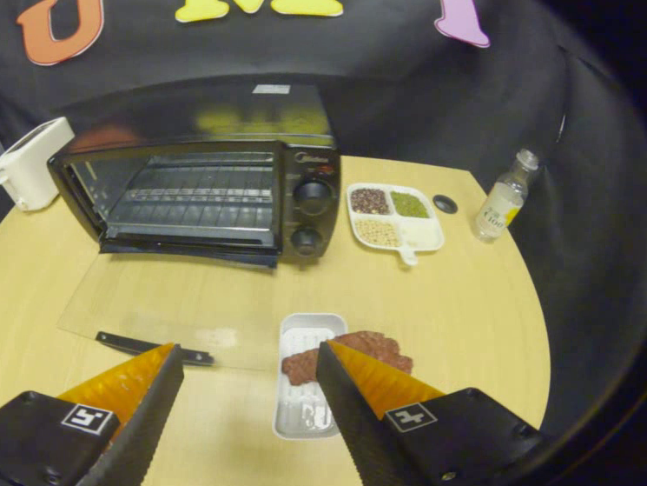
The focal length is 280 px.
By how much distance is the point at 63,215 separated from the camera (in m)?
0.378

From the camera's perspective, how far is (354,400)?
3.67 inches

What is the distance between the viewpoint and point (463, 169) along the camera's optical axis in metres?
0.729

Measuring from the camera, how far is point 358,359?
0.423ft

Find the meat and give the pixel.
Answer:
[375,346]

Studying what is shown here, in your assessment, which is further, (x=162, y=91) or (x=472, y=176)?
(x=472, y=176)

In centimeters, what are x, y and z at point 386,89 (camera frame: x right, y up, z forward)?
(17.1, 39.5, 54.4)

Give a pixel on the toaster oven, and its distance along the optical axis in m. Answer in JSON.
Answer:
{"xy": [209, 192], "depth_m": 0.405}

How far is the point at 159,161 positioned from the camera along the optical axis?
0.430 meters

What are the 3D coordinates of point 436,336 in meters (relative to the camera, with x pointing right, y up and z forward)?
(0.158, -0.137, 0.332)

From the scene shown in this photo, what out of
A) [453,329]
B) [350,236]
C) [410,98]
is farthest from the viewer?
[410,98]

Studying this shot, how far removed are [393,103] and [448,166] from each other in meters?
0.270

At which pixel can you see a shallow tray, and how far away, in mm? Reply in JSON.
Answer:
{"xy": [306, 330], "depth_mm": 289}

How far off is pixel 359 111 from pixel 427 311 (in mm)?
508

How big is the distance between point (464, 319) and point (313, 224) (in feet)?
0.880

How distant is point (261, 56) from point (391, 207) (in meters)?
0.441

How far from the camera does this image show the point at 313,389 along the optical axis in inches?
9.84

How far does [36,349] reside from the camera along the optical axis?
0.677 feet

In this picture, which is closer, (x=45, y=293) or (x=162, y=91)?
(x=45, y=293)

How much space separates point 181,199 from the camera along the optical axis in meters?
0.381
